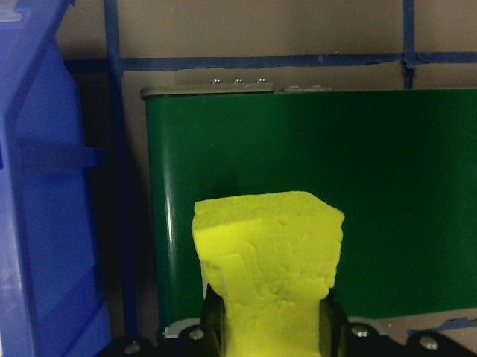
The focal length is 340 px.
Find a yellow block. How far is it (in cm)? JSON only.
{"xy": [269, 247], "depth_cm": 13.9}
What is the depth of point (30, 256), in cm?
15.0
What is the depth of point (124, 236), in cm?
26.8
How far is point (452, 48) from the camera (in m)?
0.279
